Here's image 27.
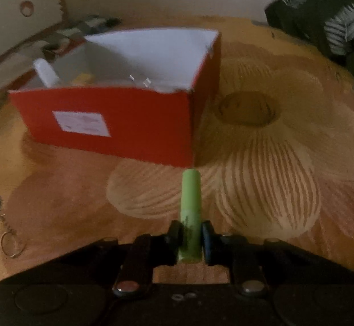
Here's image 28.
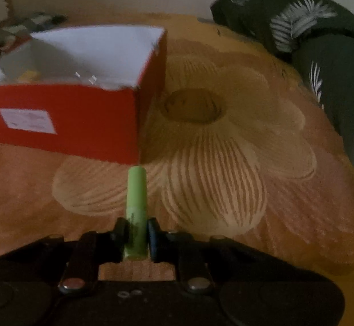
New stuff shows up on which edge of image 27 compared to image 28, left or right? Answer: left
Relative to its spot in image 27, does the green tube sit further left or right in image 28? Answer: left
